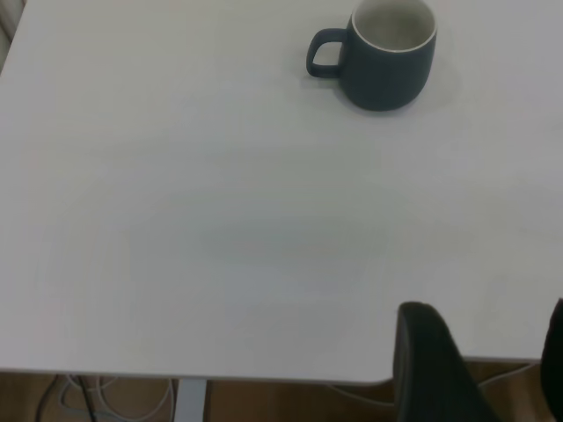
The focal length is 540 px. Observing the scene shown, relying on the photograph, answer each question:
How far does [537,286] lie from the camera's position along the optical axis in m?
0.481

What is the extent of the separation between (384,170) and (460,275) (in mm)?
123

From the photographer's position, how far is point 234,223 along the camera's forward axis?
50.3 cm

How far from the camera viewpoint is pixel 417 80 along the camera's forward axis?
53.2cm

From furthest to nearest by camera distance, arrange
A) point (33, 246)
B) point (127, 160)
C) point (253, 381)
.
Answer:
1. point (127, 160)
2. point (33, 246)
3. point (253, 381)

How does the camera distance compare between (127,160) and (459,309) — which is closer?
(459,309)

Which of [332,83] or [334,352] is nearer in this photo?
[334,352]

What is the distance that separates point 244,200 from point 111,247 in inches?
5.08

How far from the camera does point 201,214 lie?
0.507 meters

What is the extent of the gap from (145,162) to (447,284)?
1.009ft

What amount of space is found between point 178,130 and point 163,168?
0.046 metres

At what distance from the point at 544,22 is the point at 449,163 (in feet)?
0.751

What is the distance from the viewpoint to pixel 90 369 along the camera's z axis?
44.4 cm

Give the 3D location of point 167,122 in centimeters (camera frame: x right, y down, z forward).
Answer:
(-12.2, -9.7, 55.1)

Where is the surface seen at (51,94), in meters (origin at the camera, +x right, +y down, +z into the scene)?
(-0.244, -0.128, 0.564)

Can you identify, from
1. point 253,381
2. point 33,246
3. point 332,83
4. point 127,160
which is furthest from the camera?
point 332,83

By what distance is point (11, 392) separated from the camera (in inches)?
59.52

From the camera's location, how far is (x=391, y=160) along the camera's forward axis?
0.535 meters

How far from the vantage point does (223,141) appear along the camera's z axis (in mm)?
542

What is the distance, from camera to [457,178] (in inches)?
20.74

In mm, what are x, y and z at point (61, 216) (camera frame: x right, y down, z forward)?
(-210, -1, 504)

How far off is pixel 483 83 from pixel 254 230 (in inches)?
11.58

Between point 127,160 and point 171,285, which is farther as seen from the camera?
point 127,160
